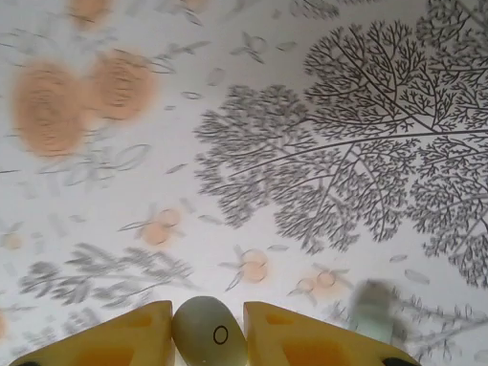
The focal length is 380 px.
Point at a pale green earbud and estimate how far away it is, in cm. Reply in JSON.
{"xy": [210, 341], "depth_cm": 8.3}
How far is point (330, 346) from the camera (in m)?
0.07
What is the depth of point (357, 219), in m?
0.14
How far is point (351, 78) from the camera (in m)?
0.13
